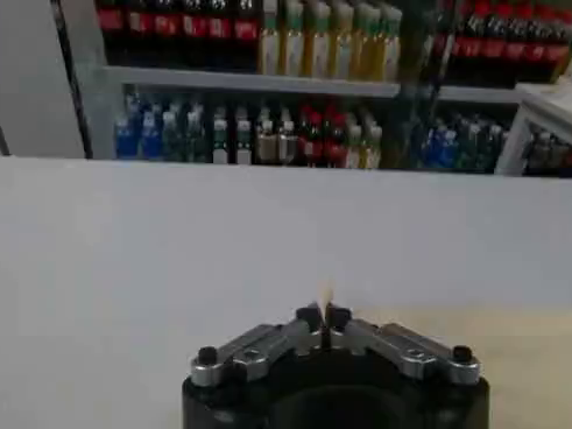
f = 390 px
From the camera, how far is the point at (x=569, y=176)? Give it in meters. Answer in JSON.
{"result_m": 1.348}

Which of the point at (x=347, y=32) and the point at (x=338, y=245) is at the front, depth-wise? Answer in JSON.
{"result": "point at (x=338, y=245)"}

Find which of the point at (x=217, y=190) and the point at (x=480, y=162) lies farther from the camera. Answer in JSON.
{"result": "point at (x=480, y=162)"}

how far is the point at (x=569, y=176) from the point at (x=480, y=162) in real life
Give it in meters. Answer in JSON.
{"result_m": 0.339}

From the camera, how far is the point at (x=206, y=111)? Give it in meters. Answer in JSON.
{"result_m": 1.290}

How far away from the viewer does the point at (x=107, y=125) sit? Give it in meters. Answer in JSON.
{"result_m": 1.193}

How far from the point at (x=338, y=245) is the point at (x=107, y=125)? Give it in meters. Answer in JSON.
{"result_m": 1.070}

